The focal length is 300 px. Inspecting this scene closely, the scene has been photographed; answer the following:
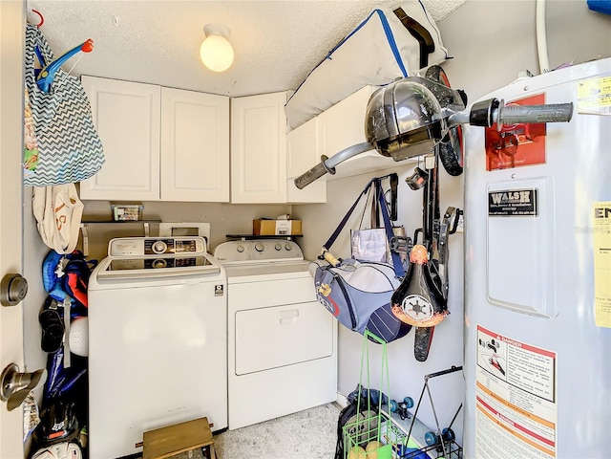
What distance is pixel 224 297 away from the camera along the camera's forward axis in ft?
6.04

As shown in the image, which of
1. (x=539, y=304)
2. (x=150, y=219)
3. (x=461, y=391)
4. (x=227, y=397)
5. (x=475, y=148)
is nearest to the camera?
(x=539, y=304)

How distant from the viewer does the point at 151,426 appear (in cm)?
166

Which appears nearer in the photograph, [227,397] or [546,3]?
[546,3]

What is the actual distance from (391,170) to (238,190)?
114cm

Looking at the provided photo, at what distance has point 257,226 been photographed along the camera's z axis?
8.32 feet

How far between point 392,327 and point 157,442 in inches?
53.1

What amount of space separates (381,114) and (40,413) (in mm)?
2169

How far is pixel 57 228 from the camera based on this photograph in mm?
1515

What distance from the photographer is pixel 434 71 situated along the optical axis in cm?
109

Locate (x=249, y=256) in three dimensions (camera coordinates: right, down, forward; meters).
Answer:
(-0.45, 0.22, 2.41)

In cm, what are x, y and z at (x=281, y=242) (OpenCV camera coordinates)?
(-21, 11, 253)

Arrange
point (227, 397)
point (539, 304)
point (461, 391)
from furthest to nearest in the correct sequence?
point (227, 397) → point (461, 391) → point (539, 304)

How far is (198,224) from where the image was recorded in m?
2.44

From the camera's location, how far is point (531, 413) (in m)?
0.66

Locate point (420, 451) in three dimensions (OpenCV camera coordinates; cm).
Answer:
(44, 85, 114)

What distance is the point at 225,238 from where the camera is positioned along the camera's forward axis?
2521mm

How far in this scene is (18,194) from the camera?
0.60 meters

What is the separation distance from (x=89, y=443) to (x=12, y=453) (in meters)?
1.36

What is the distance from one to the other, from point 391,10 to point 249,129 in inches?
49.0

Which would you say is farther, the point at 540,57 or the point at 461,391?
the point at 461,391

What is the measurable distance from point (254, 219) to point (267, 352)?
1146 mm
